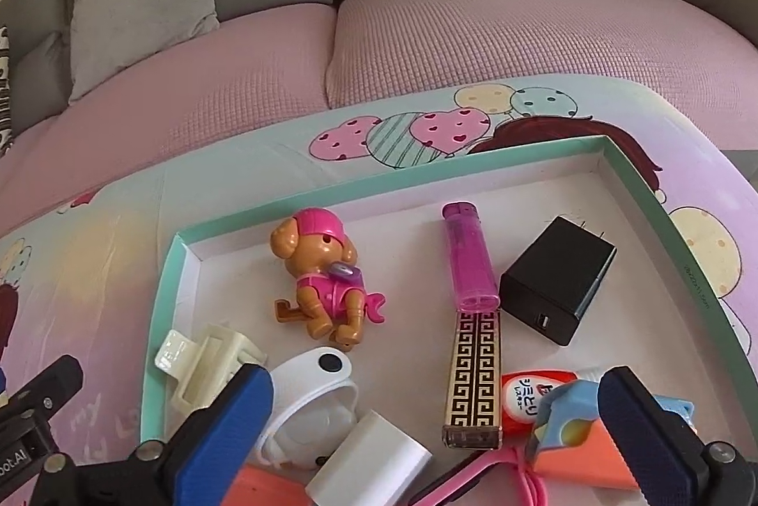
To reach the white charger cube at (369, 470), does the black charger need to go left or right, judging by the image?
a. left
b. right
Answer:
a
camera fixed. does the orange-and-blue case at (585, 448) move left or right to get centred horizontally?
a. left
b. right
Answer:
a
To get to the black charger, must the toy puppy move right or left in the picture?
a. right
b. left
Answer:
a
